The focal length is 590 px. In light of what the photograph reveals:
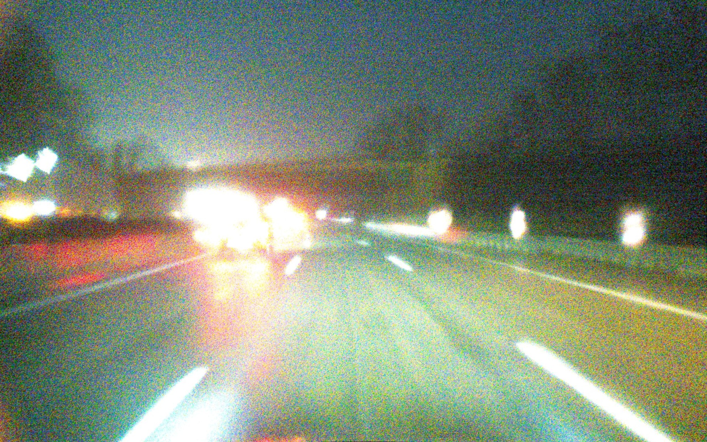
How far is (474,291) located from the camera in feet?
42.4

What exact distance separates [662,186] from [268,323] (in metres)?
15.4

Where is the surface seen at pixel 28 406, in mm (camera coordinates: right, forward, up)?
(-2727, 4902, -1481)

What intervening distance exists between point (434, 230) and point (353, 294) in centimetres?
3015

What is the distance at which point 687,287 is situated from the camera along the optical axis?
14194 mm

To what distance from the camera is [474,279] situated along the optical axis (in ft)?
51.5

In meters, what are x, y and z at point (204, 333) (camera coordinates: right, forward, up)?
(-2.12, 8.16, -1.51)

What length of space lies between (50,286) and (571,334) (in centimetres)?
1116

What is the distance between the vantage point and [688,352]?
7.07 metres

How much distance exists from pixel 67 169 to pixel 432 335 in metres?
38.8

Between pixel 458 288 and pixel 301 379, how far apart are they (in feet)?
26.9

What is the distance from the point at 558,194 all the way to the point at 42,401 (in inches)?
1389

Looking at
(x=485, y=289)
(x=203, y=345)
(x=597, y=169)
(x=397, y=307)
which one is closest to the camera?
(x=203, y=345)

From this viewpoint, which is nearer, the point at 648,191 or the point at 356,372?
the point at 356,372

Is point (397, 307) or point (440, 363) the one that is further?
point (397, 307)

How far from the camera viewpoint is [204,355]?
22.1 feet

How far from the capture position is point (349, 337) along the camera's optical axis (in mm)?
7827

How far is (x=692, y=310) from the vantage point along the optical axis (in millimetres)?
10405

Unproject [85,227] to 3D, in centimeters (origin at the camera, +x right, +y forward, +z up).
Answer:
(-871, 1892, -30)

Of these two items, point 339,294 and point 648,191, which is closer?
point 339,294

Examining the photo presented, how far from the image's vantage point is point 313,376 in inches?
235

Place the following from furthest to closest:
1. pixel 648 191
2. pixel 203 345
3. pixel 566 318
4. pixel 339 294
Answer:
pixel 648 191 → pixel 339 294 → pixel 566 318 → pixel 203 345

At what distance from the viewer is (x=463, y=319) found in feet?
30.4
